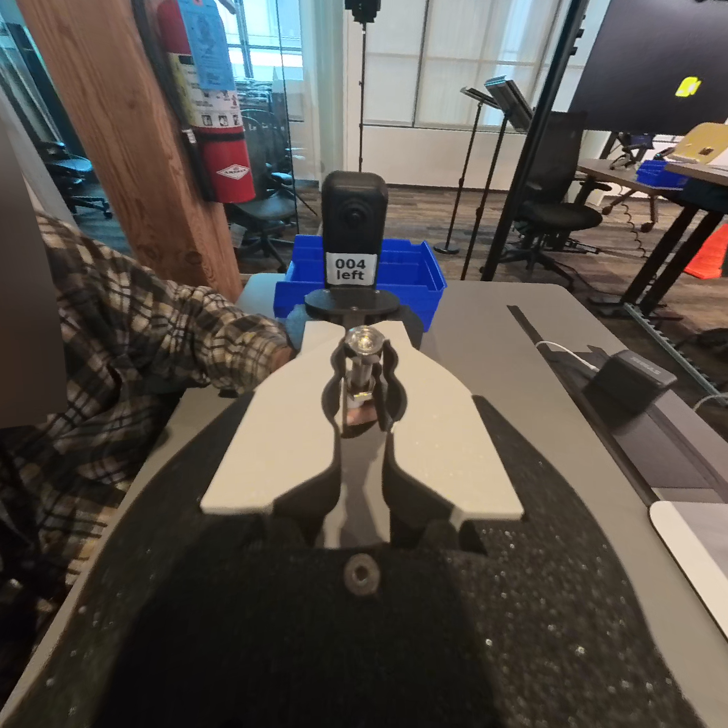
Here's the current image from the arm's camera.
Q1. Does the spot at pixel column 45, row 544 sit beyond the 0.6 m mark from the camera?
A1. no

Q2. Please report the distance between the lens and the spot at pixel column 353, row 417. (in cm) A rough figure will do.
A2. 24

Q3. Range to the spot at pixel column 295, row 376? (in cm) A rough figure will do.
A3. 10

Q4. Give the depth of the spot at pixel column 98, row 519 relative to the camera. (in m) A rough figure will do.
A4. 0.31

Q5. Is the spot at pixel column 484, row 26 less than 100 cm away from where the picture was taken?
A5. no

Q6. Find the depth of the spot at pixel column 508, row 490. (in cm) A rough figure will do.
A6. 7

